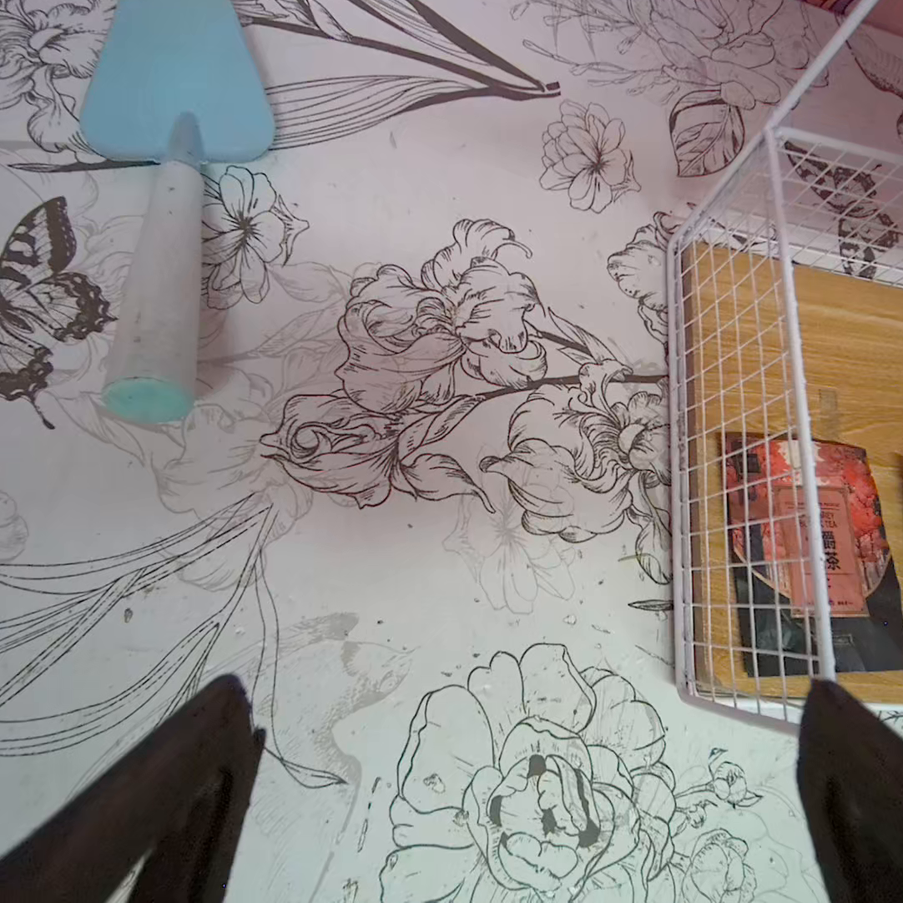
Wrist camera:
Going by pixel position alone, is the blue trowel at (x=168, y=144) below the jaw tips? no
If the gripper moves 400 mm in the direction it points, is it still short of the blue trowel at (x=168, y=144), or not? no
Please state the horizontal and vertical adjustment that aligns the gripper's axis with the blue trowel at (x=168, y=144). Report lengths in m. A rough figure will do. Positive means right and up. -0.15, 0.07
